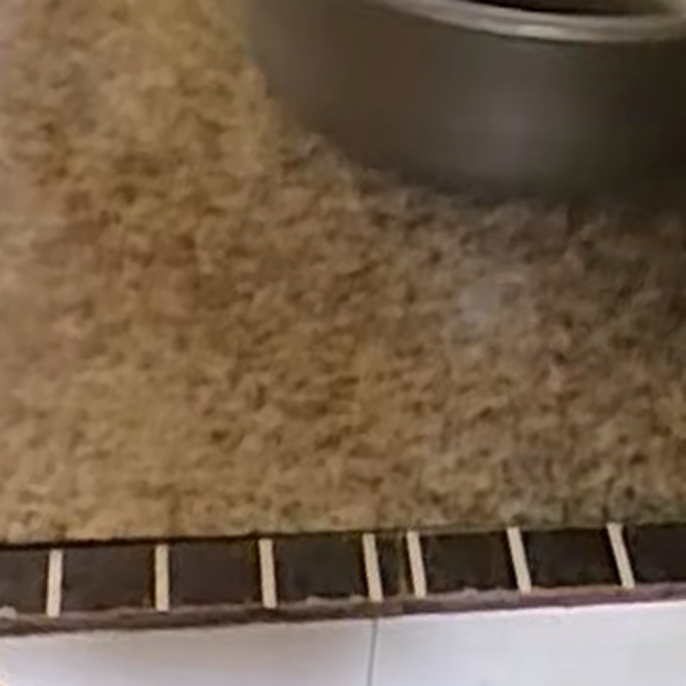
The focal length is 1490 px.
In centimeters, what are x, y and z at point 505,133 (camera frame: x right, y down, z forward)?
(7.2, -9.3, 66.5)

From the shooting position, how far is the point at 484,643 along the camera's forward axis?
59.0 cm

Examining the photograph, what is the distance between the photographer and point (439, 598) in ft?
1.874

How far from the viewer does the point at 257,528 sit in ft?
1.924

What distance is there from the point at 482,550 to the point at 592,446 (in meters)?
0.078

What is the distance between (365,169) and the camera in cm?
74.3

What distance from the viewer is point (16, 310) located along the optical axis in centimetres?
66.2

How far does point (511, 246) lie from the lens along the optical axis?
0.711 meters

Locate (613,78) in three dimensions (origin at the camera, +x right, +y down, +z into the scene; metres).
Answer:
(0.112, -0.109, 0.617)

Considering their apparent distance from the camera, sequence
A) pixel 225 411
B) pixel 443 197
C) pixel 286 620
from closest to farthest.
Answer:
pixel 286 620, pixel 225 411, pixel 443 197

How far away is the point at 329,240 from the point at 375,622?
0.687 feet

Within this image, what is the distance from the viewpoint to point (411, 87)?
66.8 cm

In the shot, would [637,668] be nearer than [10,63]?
Yes

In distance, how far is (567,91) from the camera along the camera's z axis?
628 millimetres

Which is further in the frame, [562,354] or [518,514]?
[562,354]

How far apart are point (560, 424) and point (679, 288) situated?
0.104 m

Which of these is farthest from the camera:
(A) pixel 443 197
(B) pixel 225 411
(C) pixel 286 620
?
(A) pixel 443 197

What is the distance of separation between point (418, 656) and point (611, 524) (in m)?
0.095

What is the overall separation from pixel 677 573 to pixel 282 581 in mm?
157

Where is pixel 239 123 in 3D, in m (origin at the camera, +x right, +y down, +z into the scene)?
(-0.054, -0.114, 0.775)

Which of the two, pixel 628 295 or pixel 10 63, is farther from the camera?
pixel 10 63

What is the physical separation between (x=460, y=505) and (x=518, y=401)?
6.6 cm

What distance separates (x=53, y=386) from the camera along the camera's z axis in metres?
0.632
